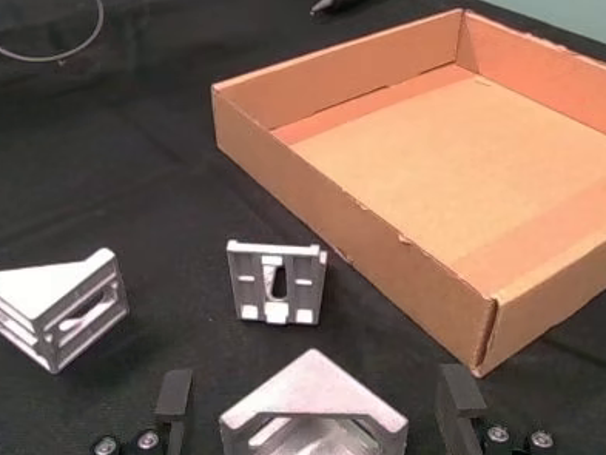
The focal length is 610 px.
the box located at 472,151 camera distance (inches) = 14
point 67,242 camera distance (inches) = 12
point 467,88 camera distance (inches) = 16
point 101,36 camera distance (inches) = 19
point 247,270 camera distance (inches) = 9
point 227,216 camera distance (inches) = 12
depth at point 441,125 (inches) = 15
